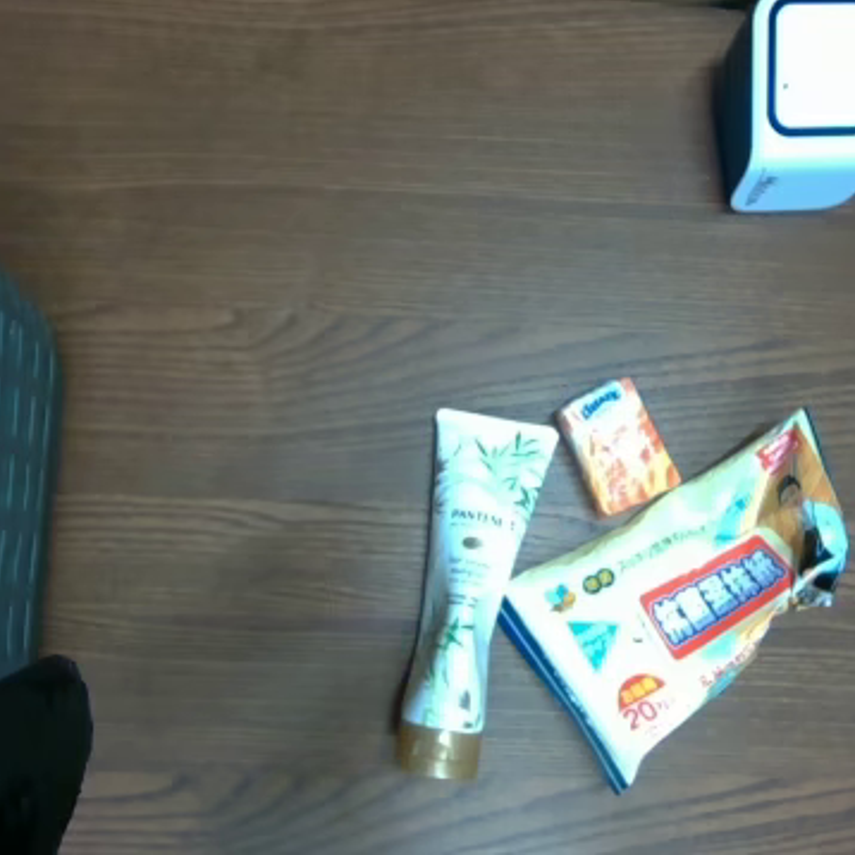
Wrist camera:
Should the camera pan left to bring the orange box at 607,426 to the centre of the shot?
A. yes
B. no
B
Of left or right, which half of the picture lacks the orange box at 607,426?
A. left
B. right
A
